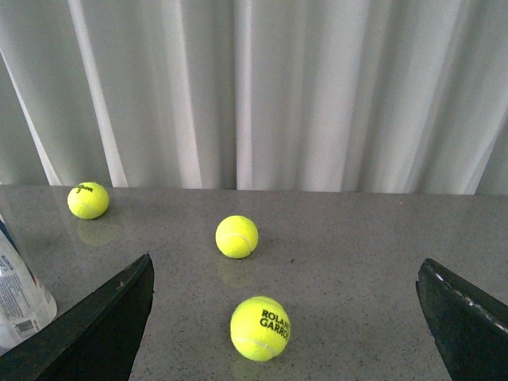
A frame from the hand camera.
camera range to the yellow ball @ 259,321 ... 33 cm
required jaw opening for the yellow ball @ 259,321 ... 7 cm
